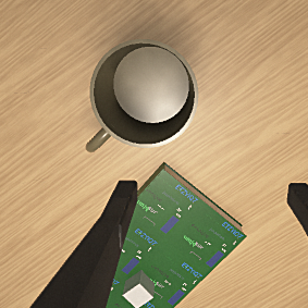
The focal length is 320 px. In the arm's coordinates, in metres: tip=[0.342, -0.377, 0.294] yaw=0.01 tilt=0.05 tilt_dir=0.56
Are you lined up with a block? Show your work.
Block: at (138, 290)
Where the gripper would land: (189, 115)
Offset right in the image ≈ -0.055 m
Offset up in the image ≈ -0.183 m
Image right, in the arm's axes = (cos(yaw), sin(yaw)) = (cos(0.01), sin(0.01)) = (1.000, 0.010)
Image up, in the arm's axes = (-sin(yaw), cos(yaw)) = (-0.010, 1.000)
Move = offset right × image right + offset up × image up = -0.055 × (1.000, 0.010) + (-0.183) × (-0.010, 1.000) = (-0.053, -0.184) m
New position = tip + move = (0.342, -0.377) + (-0.053, -0.184) = (0.289, -0.561) m
Length of the move = √((-0.053)² + (-0.184)²) = 0.191 m
Lined up (within 0.02 m)? 0.191 ≥ 0.02, so no
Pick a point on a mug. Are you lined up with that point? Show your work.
Mug: at (142, 95)
Where the gripper would land: (189, 115)
Offset right in the image ≈ -0.051 m
Offset up in the image ≈ 0.022 m
Image right, in the arm's axes = (cos(yaw), sin(yaw)) = (cos(0.01), sin(0.01)) = (1.000, 0.010)
Image up, in the arm's axes = (-sin(yaw), cos(yaw)) = (-0.010, 1.000)
Move = offset right × image right + offset up × image up = -0.051 × (1.000, 0.010) + 0.022 × (-0.010, 1.000) = (-0.051, 0.021) m
New position = tip + move = (0.342, -0.377) + (-0.051, 0.021) = (0.291, -0.356) m
Length of the move = √((-0.051)² + 0.021²) = 0.055 m
Lined up (within 0.02 m)? 0.055 ≥ 0.02, so no
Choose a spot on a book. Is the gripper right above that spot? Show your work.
Book: at (170, 246)
Where the gripper would land: (189, 115)
Offset right in the image ≈ -0.020 m
Offset up in the image ≈ -0.145 m
Image right, in the arm's axes = (cos(yaw), sin(yaw)) = (cos(0.01), sin(0.01)) = (1.000, 0.010)
Image up, in the arm's axes = (-sin(yaw), cos(yaw)) = (-0.010, 1.000)
Move = offset right × image right + offset up × image up = -0.020 × (1.000, 0.010) + (-0.145) × (-0.010, 1.000) = (-0.019, -0.145) m
New position = tip + move = (0.342, -0.377) + (-0.019, -0.145) = (0.323, -0.522) m
Length of the move = √((-0.019)² + (-0.145)²) = 0.146 m
Lined up (within 0.02 m)? 0.146 ≥ 0.02, so no
